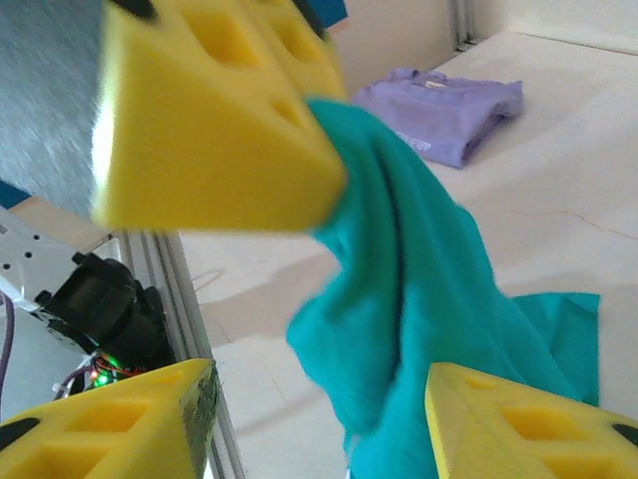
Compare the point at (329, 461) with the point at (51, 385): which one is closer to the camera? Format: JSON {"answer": "point at (329, 461)"}
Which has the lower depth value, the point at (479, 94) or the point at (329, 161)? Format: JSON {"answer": "point at (329, 161)"}
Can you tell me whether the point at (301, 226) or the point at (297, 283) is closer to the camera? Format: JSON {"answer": "point at (301, 226)"}
